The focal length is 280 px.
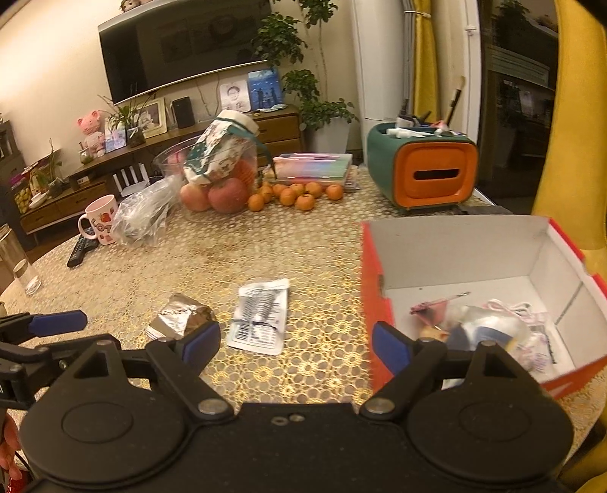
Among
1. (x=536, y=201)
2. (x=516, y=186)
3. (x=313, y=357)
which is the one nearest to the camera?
(x=313, y=357)

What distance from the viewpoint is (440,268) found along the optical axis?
1.096 feet

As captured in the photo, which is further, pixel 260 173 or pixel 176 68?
pixel 176 68

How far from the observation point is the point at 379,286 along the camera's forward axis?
235 millimetres

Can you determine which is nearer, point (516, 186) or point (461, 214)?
point (461, 214)

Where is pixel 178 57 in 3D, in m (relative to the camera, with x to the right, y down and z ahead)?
(-0.793, -1.340, 1.397)

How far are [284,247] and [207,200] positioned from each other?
8.90 inches

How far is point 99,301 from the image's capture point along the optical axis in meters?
0.413

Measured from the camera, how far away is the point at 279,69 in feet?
5.163

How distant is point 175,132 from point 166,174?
1.337 metres

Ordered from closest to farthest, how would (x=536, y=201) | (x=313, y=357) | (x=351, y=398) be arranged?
(x=351, y=398)
(x=313, y=357)
(x=536, y=201)

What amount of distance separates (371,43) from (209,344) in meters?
1.720

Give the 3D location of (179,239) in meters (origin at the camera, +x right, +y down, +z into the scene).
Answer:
(-0.237, -0.041, 0.532)

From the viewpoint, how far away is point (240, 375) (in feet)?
0.957

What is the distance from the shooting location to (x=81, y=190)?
155.1 cm

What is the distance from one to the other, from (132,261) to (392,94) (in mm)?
1555

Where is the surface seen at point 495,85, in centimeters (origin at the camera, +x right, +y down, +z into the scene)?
(113.3, -99.9, 108.6)

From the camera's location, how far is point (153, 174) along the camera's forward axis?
178.4cm

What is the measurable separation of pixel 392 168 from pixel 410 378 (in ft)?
1.401

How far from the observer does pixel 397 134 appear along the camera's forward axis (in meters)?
0.446

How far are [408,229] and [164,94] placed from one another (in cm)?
202.2

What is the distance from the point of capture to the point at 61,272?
19.81 inches

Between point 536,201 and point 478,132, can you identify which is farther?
point 478,132
